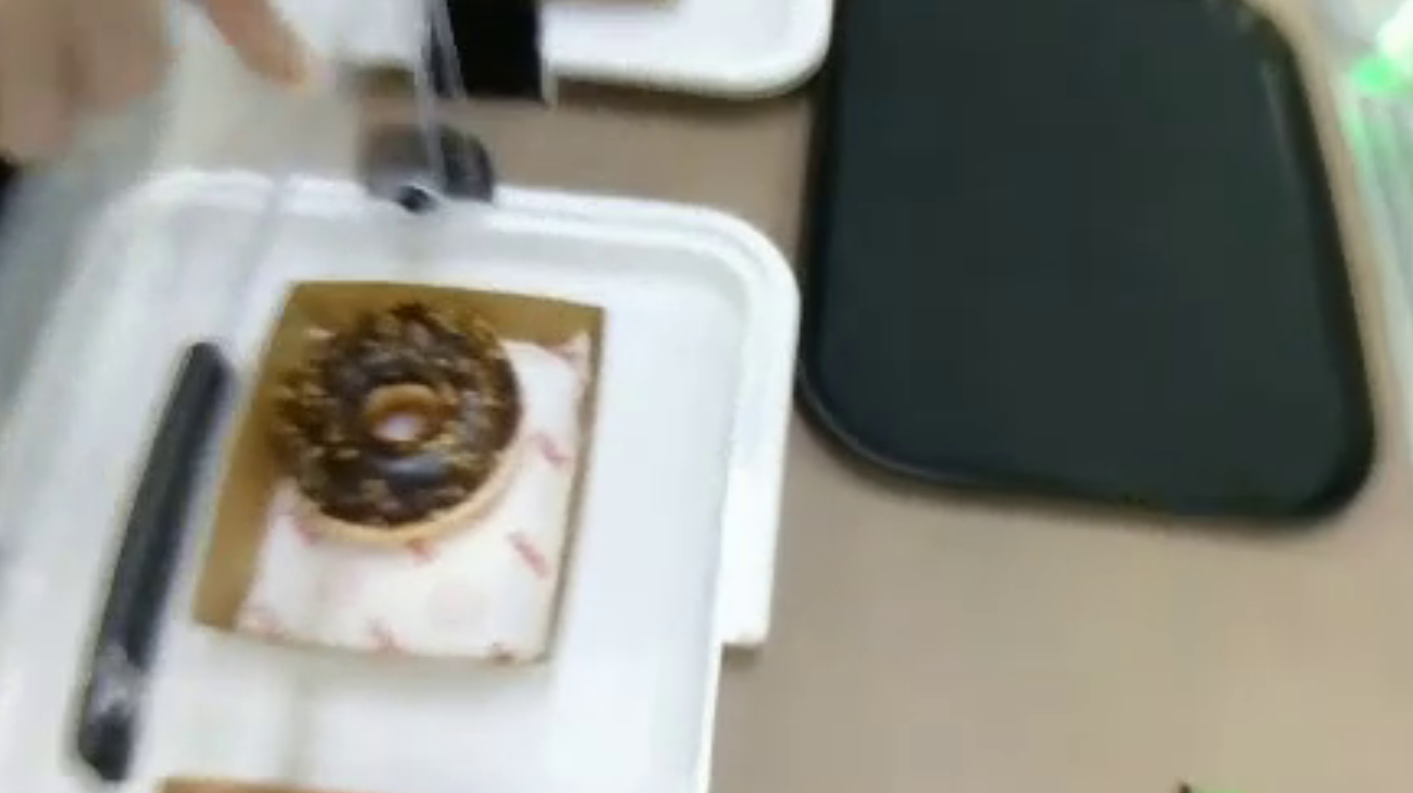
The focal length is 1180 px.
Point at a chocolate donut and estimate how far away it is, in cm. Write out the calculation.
Location: (416, 363)
Edges: (287, 474), (513, 372)
Span in pixels = √((513 − 287)² + (474 − 372)²) = 248 px
Real span ≈ 9.2 cm
Depth = focal length × real span / span in pixels = 1180 × 9.2 / 248 = 43.8 cm
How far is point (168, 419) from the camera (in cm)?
21.9
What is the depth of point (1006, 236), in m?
0.51
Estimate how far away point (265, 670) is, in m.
0.40
